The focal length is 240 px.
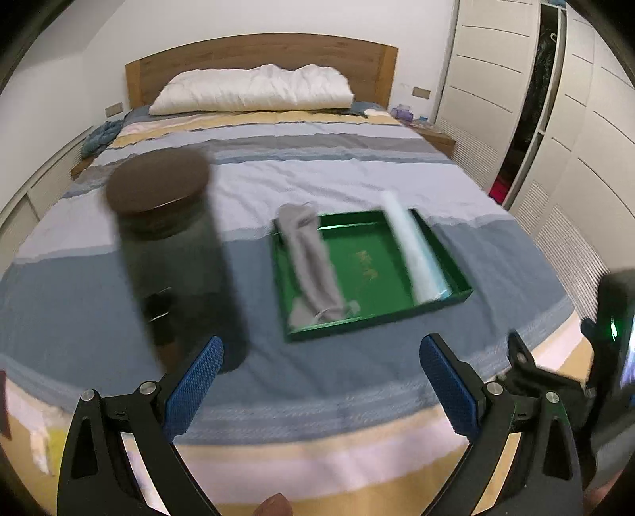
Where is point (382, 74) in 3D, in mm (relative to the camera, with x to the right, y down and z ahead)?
(442, -1365, 1270)

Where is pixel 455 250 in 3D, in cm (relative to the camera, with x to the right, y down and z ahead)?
(28.3, -3.9, 45.3)

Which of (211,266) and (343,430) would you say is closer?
(211,266)

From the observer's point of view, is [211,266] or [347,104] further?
[347,104]

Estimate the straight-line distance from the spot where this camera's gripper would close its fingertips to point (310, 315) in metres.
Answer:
0.198

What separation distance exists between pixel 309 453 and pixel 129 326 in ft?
1.024

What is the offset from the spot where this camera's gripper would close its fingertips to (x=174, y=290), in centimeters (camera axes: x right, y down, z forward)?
(-10.1, -2.0, 2.0)

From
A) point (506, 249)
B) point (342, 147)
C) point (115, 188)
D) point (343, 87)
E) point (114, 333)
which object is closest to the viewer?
point (115, 188)

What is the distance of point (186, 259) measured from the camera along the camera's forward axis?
14.8 cm

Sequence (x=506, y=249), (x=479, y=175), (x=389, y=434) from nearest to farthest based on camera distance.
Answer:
(x=389, y=434) < (x=506, y=249) < (x=479, y=175)

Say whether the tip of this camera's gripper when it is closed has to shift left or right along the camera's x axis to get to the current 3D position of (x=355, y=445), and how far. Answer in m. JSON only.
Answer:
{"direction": "right", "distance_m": 0.043}

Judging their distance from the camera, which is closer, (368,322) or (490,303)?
(368,322)

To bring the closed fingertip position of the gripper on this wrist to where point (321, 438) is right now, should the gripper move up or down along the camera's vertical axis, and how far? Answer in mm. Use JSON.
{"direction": "down", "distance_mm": 158}

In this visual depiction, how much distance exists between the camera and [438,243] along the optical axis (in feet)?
1.398

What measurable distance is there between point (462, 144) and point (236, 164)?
5.449 feet

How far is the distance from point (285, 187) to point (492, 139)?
150.8 cm

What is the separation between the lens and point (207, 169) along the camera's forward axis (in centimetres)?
14.7

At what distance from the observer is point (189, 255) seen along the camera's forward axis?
148 millimetres

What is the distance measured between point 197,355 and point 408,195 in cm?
60.7

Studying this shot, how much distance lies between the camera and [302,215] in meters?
0.412

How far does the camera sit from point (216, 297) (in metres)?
0.186

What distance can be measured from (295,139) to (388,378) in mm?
817

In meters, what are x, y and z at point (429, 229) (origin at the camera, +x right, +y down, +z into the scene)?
(0.219, -0.080, 0.449)

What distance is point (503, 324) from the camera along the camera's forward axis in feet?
1.128

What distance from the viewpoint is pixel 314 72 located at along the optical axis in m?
1.006

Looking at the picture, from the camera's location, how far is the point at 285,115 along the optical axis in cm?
102.4

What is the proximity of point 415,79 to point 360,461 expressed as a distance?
2.167m
